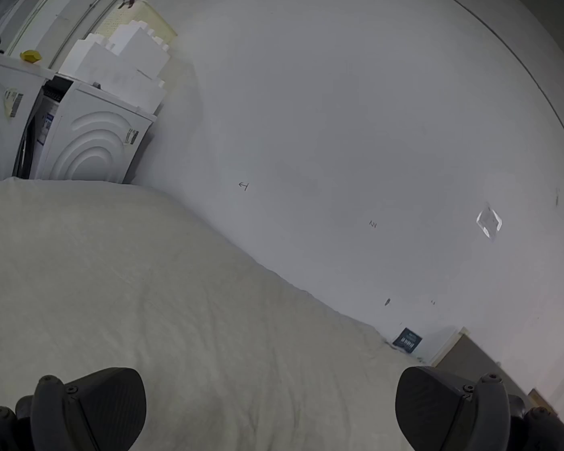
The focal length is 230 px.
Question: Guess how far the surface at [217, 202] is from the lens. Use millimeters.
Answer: I'd estimate 1132 millimeters.

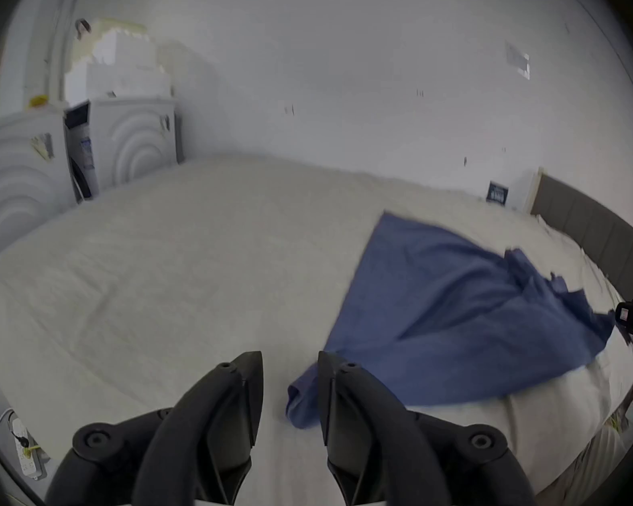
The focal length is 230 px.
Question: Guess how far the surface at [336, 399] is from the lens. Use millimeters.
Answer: I'd estimate 77 millimeters.

